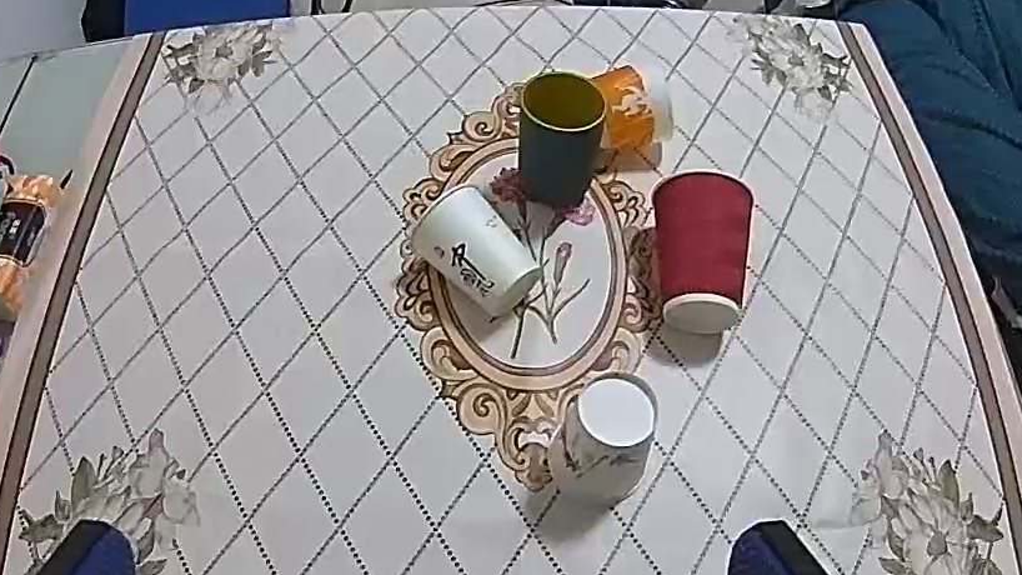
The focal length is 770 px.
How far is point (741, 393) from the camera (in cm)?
56.1
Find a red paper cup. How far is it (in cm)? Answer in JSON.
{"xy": [704, 210], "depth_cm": 56.2}
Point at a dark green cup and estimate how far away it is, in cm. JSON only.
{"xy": [564, 109], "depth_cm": 61.4}
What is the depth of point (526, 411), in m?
0.564
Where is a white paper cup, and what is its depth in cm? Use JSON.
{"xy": [474, 250], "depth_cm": 57.4}
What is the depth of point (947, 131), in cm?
123.2
